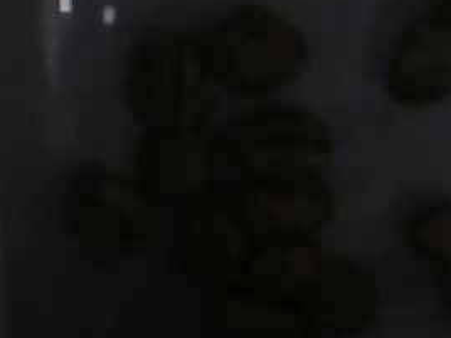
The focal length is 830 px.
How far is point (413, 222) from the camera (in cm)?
10.8
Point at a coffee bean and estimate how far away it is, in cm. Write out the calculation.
Position in the image: (254, 51)
Edges: (219, 23), (288, 83)
Apparent span = √((288 - 219)² + (83 - 23)²) = 91 px
Actual span ≈ 1.0 cm
Depth = focal length × actual span / apparent span = 830 × 1.0 / 91 = 9.1 cm
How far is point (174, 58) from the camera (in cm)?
9.6
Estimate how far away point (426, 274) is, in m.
0.112
